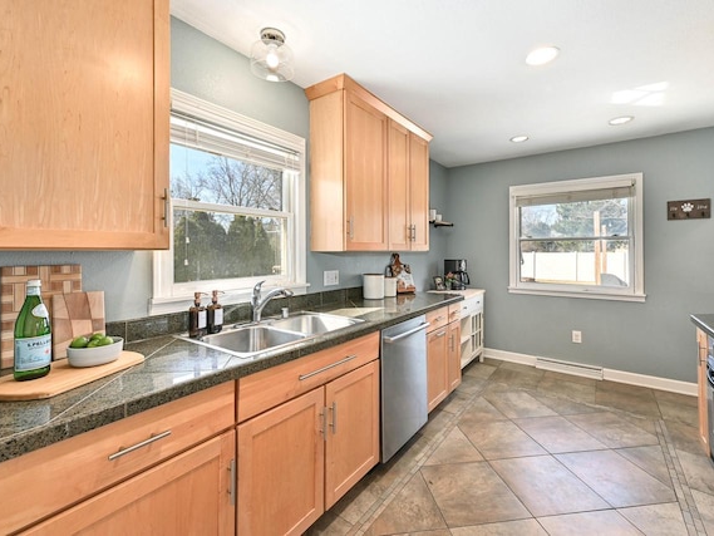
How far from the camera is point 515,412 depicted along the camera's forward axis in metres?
2.79

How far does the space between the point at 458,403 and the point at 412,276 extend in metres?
1.24

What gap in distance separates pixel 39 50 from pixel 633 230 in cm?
428

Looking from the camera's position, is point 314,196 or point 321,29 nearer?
point 321,29

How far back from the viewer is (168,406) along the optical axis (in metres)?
1.01

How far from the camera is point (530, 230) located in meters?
3.92

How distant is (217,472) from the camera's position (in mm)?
1135

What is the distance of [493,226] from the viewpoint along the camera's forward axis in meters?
4.11

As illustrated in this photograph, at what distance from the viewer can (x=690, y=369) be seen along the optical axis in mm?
3120

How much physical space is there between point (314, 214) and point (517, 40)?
152 cm

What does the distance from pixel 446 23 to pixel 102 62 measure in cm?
151

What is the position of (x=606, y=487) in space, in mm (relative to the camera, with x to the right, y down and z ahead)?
(1377, 1212, 1913)

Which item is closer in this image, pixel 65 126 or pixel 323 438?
pixel 65 126

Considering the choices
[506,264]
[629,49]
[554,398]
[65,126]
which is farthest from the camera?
[506,264]

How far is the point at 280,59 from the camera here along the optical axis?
1691 mm

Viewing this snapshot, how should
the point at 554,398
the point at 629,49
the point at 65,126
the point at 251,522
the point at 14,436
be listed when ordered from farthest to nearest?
the point at 554,398 > the point at 629,49 > the point at 251,522 > the point at 65,126 > the point at 14,436

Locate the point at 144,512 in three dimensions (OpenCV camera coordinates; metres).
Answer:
(-0.59, 0.68, 0.95)

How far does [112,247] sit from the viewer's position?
1.13 m

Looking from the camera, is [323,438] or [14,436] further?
[323,438]

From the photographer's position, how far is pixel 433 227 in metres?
4.11

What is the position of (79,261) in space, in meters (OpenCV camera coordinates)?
(-1.08, -0.02, 1.34)

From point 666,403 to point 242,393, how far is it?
140 inches

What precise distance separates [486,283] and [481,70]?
2.60 meters
